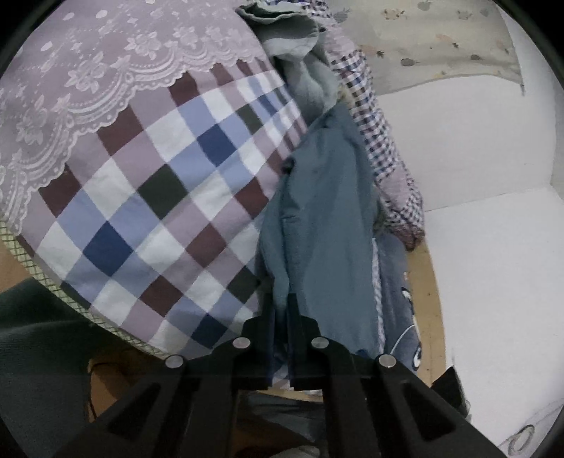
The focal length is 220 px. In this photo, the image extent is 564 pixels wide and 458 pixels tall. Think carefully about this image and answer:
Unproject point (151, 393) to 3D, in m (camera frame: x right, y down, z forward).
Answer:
(-0.043, 0.050, 0.051)

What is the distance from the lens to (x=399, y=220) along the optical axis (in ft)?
3.840

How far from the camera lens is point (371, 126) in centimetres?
81.5

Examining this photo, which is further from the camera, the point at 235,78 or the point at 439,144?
the point at 439,144

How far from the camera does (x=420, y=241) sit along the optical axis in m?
1.284

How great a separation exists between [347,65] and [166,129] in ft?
2.932

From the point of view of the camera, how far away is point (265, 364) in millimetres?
73

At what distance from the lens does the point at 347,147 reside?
27.7 cm

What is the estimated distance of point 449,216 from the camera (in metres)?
1.424

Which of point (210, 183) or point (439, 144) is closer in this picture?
point (210, 183)

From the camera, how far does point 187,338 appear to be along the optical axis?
0.136m

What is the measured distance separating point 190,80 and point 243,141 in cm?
6.2

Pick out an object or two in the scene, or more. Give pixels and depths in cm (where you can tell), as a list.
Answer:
- blue-grey garment (324, 218)
- checked bedspread (159, 197): 10.8 cm
- blue pillow (402, 310): 89.3 cm

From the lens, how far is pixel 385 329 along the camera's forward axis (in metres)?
0.859

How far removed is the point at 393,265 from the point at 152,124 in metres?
1.277

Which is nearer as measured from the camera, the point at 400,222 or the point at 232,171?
the point at 232,171

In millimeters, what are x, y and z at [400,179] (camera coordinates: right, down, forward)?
(687, -361, 1034)

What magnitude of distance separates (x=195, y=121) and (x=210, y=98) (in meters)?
0.023
